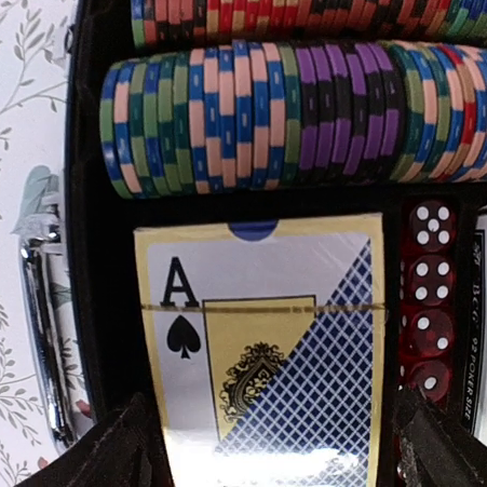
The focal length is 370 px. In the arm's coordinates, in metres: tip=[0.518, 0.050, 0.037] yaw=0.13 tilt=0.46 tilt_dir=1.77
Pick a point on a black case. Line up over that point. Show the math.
Black case: pixel (102, 221)
Where the gripper would land: (273, 413)
Gap right in the picture ≈ -0.043 m
Gap up in the picture ≈ 0.054 m
Picture right, in the arm's axes = (cos(yaw), sin(yaw)) = (cos(0.13), sin(0.13)) = (0.992, 0.130)
Picture up, in the arm's axes = (-sin(yaw), cos(yaw)) = (-0.130, 0.992)
Move = gap right · picture right + gap up · picture up = -0.043 · (0.992, 0.130) + 0.054 · (-0.130, 0.992) = (-0.050, 0.048) m
New position = tip + move = (0.518, 0.050) + (-0.050, 0.048) = (0.468, 0.098) m
Distance to move = √((-0.050)² + 0.048²) = 0.069 m
Lined up before the move (within 0.02 m)? 0.069 ≥ 0.02, so no
